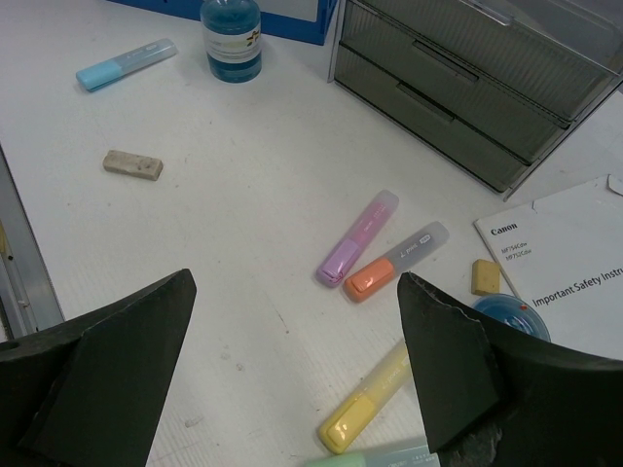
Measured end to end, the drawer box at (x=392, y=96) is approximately 0.235 m.
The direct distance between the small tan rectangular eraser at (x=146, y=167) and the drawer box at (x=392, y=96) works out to 0.271 m.
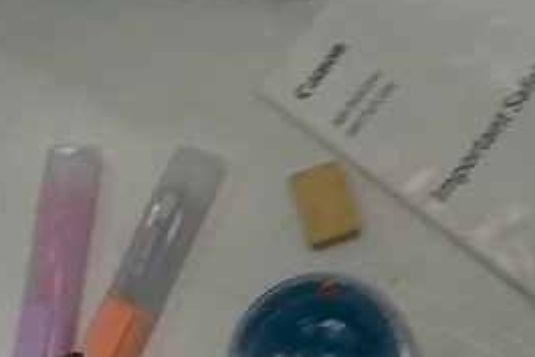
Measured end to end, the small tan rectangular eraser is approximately 0.035 m.
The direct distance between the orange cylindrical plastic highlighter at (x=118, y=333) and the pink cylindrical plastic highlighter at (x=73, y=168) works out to 0.082 m.
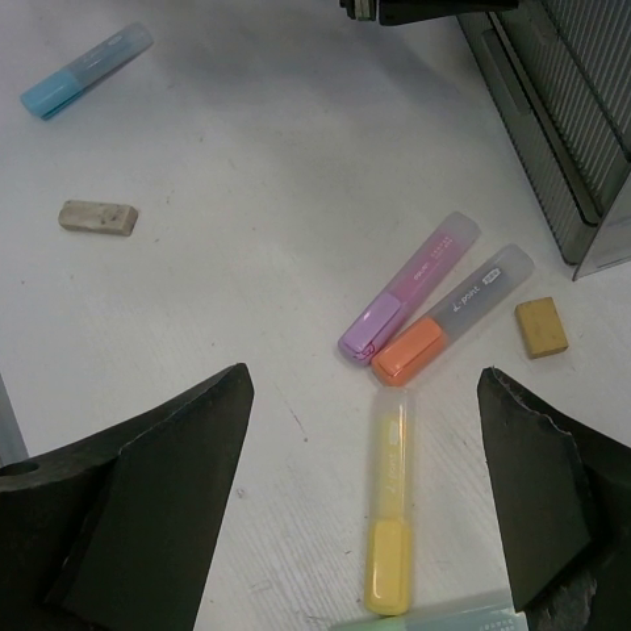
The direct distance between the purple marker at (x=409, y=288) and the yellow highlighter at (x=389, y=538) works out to 0.143 m.
